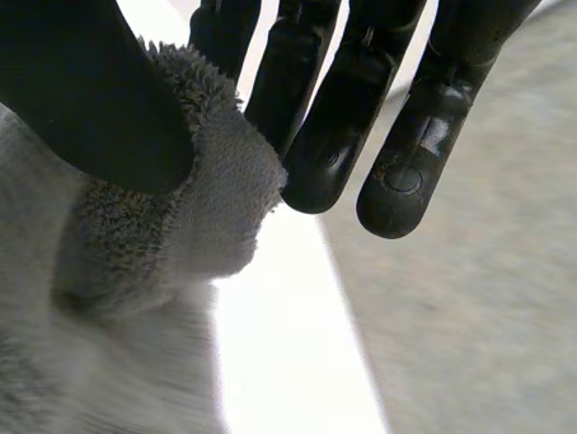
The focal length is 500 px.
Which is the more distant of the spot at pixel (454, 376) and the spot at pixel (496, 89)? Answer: The spot at pixel (496, 89).
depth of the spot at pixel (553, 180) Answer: 25.9 inches.
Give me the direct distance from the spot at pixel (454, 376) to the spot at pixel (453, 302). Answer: 3.6 inches.
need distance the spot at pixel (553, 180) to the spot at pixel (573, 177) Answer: 0.8 inches.
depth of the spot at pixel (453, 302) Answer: 25.2 inches.
